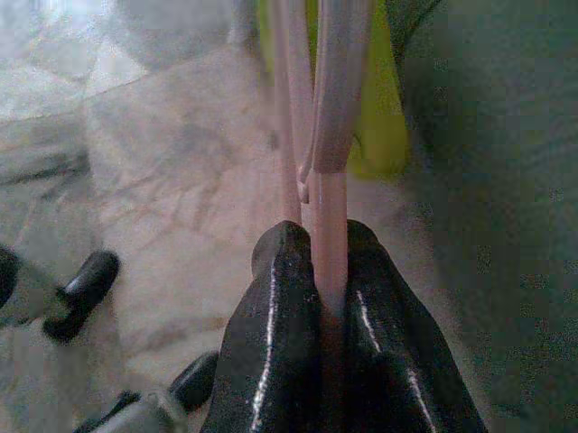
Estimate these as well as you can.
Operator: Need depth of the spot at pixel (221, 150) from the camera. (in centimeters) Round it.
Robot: Depth: 79 centimeters.
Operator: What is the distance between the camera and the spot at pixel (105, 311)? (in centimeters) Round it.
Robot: That's 70 centimeters.
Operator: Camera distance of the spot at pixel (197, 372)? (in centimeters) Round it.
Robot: 63 centimeters, roughly.
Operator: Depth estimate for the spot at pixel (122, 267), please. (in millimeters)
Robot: I'd estimate 717 millimeters.
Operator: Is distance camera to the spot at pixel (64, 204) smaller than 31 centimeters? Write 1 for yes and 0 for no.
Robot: 0
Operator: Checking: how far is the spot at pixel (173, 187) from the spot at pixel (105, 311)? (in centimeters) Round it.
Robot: Around 28 centimeters, point to point.
